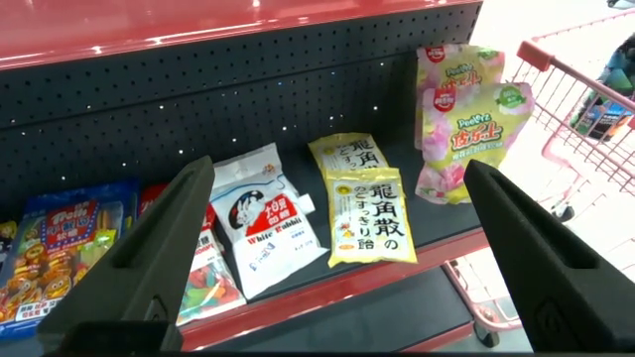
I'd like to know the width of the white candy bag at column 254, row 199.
~0.12 m

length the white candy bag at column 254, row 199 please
~0.21 m

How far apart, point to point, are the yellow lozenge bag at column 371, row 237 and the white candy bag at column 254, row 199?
~0.19 m

